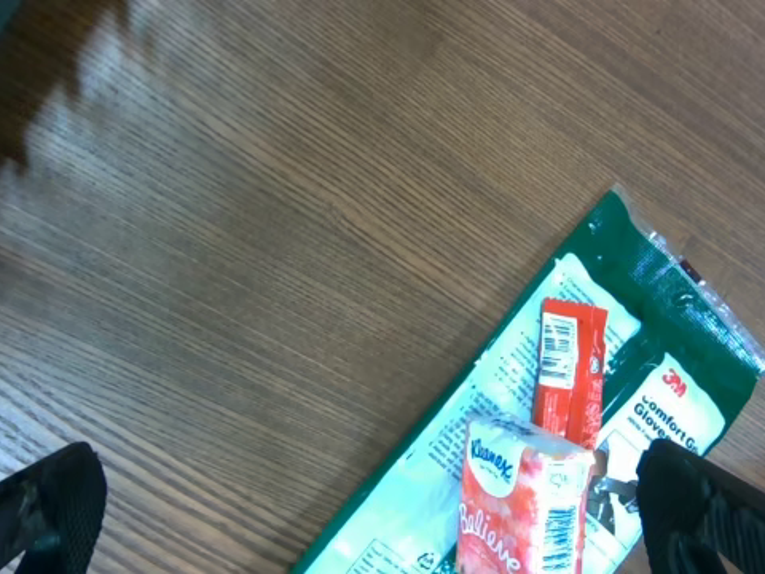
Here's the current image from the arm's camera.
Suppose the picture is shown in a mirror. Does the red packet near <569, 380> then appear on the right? No
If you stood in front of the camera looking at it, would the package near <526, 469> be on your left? Yes
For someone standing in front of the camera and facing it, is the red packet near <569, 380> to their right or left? Left
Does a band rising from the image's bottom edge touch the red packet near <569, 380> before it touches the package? No
